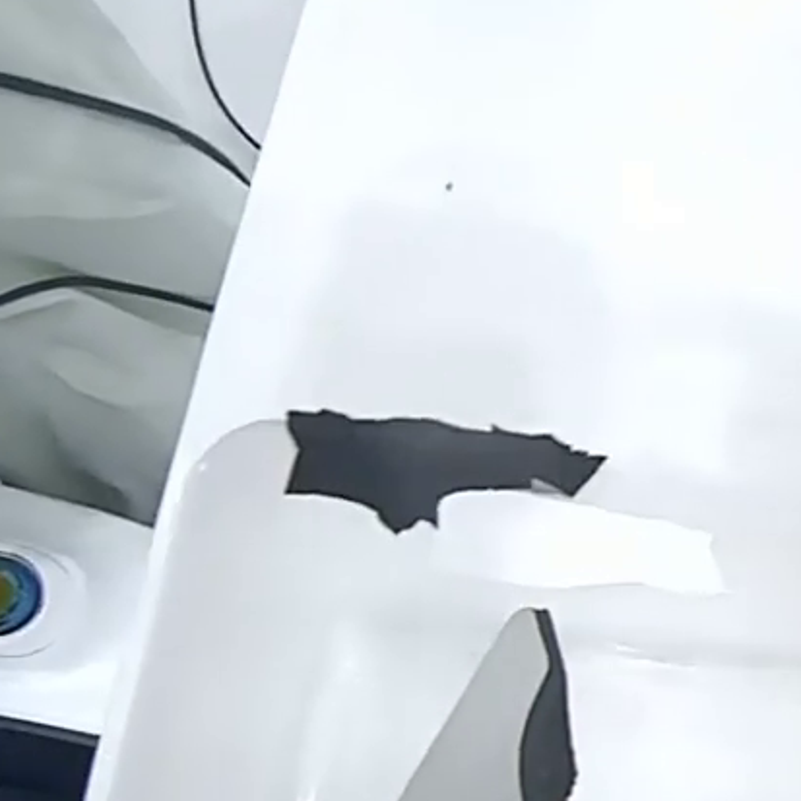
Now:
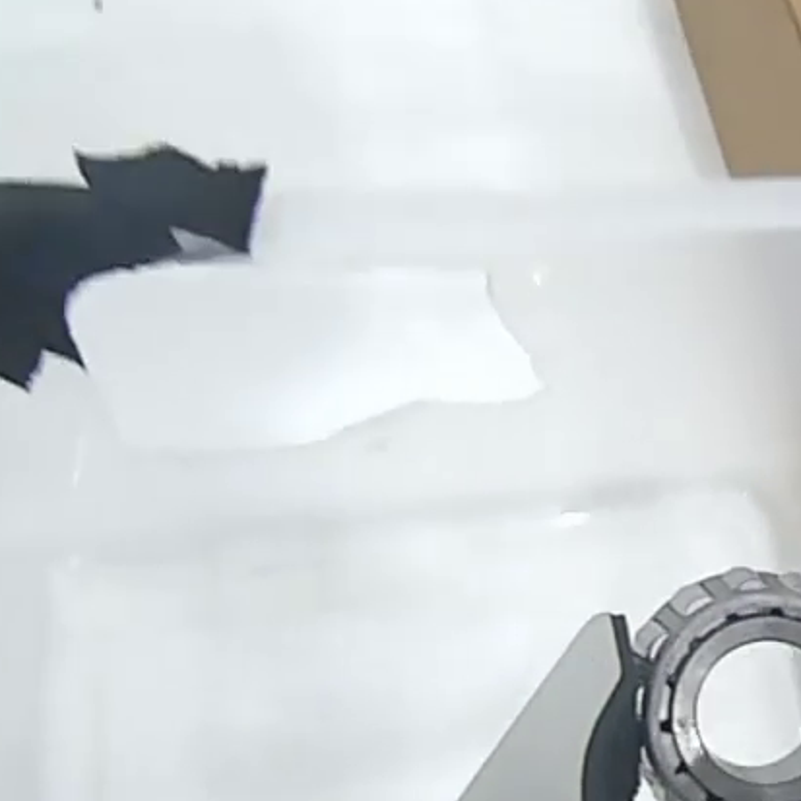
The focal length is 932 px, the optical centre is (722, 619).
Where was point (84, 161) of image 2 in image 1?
[493, 430]
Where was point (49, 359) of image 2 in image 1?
[420, 523]
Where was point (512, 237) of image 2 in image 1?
[740, 520]
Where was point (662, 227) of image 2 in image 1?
out of view
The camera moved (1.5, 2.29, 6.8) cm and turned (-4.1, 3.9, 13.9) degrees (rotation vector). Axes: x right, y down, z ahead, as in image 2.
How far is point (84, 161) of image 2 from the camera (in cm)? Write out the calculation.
In image 1: (493, 430)
Lens distortion: too large to triangulate
Depth by eye ≈ 12.2 cm
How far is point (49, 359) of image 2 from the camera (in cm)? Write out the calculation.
In image 1: (420, 523)
Lens distortion: too large to triangulate
Depth by eye ≈ 14.4 cm
